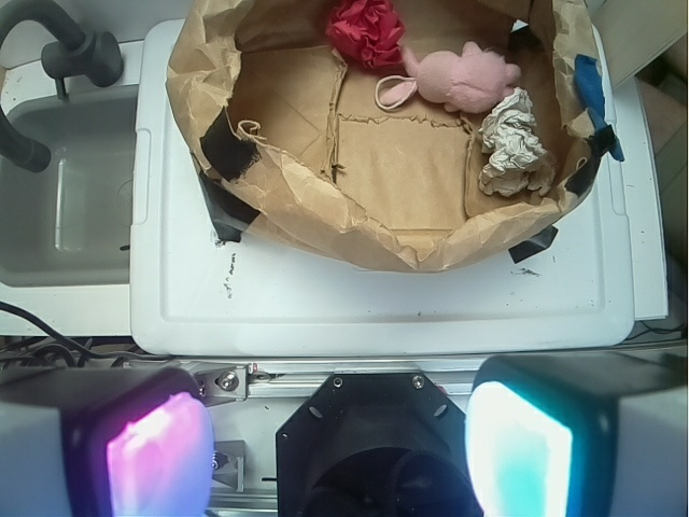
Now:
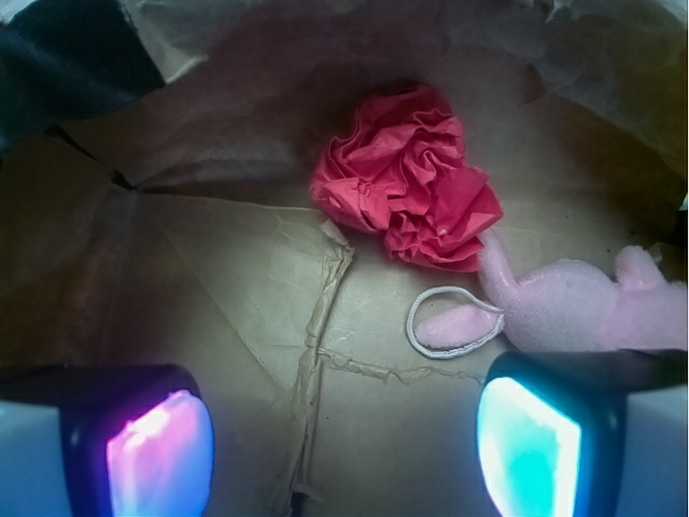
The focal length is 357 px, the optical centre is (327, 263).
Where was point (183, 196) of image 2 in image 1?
[261, 53]
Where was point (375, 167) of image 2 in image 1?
[353, 19]
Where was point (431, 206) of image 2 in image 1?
[378, 36]
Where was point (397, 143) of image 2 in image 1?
[361, 7]
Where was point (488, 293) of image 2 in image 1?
[408, 72]
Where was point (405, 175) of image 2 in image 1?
[366, 22]
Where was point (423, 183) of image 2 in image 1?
[373, 23]
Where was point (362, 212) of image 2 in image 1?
[349, 33]
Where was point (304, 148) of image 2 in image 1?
[318, 22]
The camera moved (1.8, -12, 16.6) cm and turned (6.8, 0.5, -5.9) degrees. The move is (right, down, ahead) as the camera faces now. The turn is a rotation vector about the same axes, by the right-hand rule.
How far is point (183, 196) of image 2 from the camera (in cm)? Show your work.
Match in image 1: (261, 53)
Lens distortion: small
Corrected for the turn = (261, 53) rotated by (-6.8, -0.5, 5.9) degrees = (280, 101)
Disparity in x = 280 − 183 = 97 px
Pixels from centre = 280 − 327 = -47 px
Depth = (focal length × move right − pixels from centre × move ahead) ÷ disparity = (357 × 1.8 − (-47) × 16.6) ÷ 97 = (642.6 − (-780.2)) ÷ 97 = 1422.8 ÷ 97 = 14.7 cm
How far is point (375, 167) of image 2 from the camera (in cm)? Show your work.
Match in image 1: (353, 19)
Lens distortion: too large to triangulate
Estimated depth ≈ 11.7 cm
